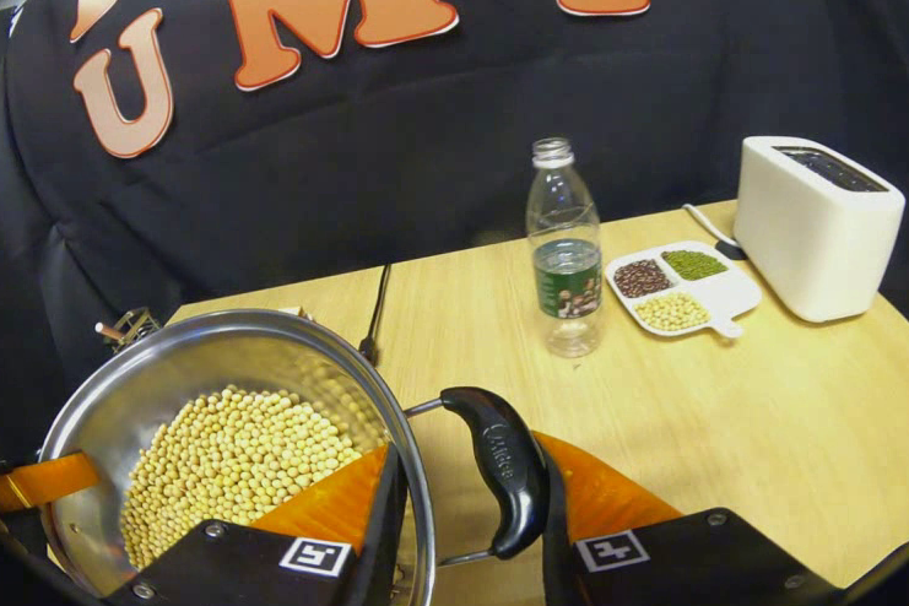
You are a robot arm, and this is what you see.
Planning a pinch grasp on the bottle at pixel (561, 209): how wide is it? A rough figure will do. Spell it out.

Two inches.

